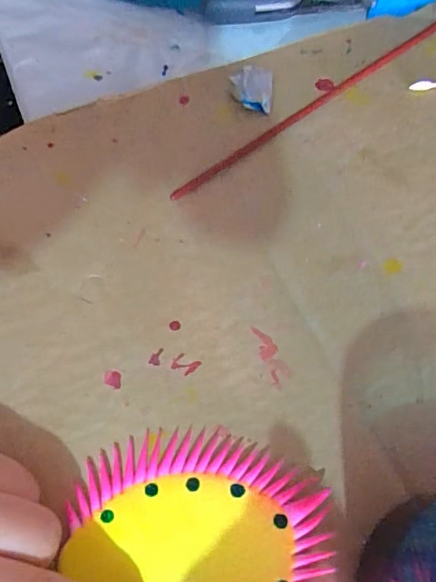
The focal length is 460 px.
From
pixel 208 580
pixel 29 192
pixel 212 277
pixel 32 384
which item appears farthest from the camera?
pixel 29 192

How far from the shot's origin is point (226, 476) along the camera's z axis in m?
0.185

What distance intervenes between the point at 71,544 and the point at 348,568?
0.347 feet

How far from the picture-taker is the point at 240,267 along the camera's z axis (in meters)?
0.234

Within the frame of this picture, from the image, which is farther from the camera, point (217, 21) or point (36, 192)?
point (217, 21)

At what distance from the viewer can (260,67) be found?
29.9 centimetres

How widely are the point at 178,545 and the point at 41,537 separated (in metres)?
0.052

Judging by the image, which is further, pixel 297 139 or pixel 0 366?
pixel 297 139

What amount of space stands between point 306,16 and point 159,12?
0.348ft

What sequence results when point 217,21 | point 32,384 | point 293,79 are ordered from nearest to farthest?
point 32,384 → point 293,79 → point 217,21

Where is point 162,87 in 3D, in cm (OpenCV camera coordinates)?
(-3.7, -13.2, 29.9)

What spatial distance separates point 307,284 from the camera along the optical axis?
233 millimetres

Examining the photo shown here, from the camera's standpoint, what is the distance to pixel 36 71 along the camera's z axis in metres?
0.310

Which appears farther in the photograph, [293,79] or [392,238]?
[293,79]

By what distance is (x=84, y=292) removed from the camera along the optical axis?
0.741ft

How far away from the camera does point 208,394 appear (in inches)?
8.07

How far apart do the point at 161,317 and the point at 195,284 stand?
2.4 centimetres

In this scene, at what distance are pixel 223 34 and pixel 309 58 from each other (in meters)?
0.070

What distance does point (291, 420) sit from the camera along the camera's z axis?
0.664 ft

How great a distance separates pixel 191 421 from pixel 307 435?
0.050 m

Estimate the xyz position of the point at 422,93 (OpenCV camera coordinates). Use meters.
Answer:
(0.121, -0.118, 0.292)

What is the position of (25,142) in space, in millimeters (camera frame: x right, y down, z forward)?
(-116, -89, 270)

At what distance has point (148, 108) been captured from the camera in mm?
288
